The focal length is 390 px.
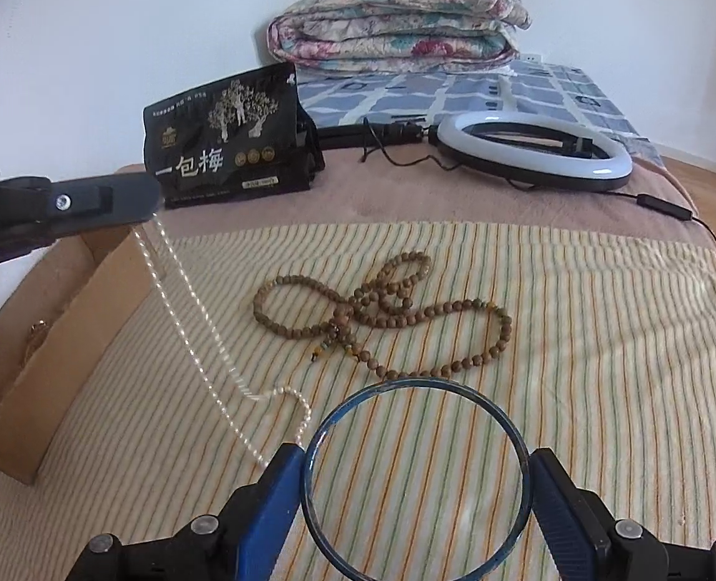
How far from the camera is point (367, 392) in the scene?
0.12 m

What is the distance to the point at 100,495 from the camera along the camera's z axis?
18.8cm

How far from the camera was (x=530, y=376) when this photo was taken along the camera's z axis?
7.95 inches

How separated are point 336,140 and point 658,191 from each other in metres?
0.43

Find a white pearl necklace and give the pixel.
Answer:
[203,321]

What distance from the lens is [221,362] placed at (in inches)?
9.95

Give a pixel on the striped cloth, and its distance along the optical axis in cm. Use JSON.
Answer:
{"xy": [628, 353], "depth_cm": 19.7}

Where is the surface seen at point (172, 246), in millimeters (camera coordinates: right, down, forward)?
(-207, -54, 393)

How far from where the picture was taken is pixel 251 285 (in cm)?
31.1

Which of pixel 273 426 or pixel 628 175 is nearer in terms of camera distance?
pixel 273 426

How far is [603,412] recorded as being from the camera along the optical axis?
0.575ft

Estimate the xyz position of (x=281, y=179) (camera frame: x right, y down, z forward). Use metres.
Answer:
(-0.089, -0.129, 0.425)

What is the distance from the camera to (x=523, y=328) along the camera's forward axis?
229mm

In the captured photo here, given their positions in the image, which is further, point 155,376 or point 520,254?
point 520,254

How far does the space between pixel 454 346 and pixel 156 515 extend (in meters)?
0.21

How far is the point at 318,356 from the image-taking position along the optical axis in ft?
0.79

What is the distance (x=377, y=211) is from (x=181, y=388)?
23.9 centimetres

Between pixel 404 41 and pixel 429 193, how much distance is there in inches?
32.55

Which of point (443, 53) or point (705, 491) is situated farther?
point (443, 53)
